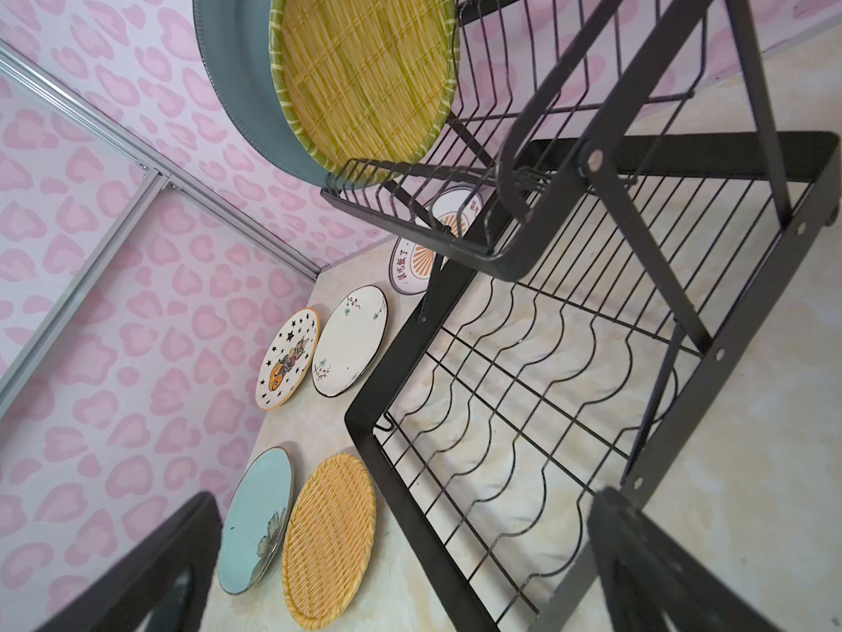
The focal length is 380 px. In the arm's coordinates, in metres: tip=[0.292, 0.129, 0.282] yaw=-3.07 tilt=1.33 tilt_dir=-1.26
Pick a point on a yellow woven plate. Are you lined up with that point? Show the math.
Yellow woven plate: at (364, 45)
Going straight down, the gripper lands at: (699, 613)
Offset right in the image: about -0.010 m
Offset up in the image: about 0.334 m
Image right, in the arm's axes = (cos(yaw), sin(yaw)) = (cos(-3.07), sin(-3.07)) = (-0.997, -0.072)
Image up, in the arm's axes = (-sin(yaw), cos(yaw)) = (0.072, -0.997)
Move = offset right * image right + offset up * image up = -0.010 * (-0.997, -0.072) + 0.334 * (0.072, -0.997) = (0.034, -0.332) m
Target = tip + move = (0.292, 0.129) + (0.034, -0.332) = (0.326, -0.203) m
Distance to move = sqrt(0.034^2 + (-0.332)^2) = 0.334 m
Lined up (within 0.02 m)? 0.334 >= 0.02, so no
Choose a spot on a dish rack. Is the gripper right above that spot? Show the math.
Dish rack: at (551, 373)
Going straight down, the gripper lands at: (699, 613)
Offset right in the image: about -0.036 m
Offset up in the image: about 0.173 m
Image right, in the arm's axes = (cos(yaw), sin(yaw)) = (cos(-3.07), sin(-3.07)) = (-0.997, -0.072)
Image up, in the arm's axes = (-sin(yaw), cos(yaw)) = (0.072, -0.997)
Move = offset right * image right + offset up * image up = -0.036 * (-0.997, -0.072) + 0.173 * (0.072, -0.997) = (0.048, -0.170) m
Target = tip + move = (0.292, 0.129) + (0.048, -0.170) = (0.340, -0.041) m
Distance to move = sqrt(0.048^2 + (-0.170)^2) = 0.177 m
Lined up (within 0.02 m)? 0.177 >= 0.02, so no
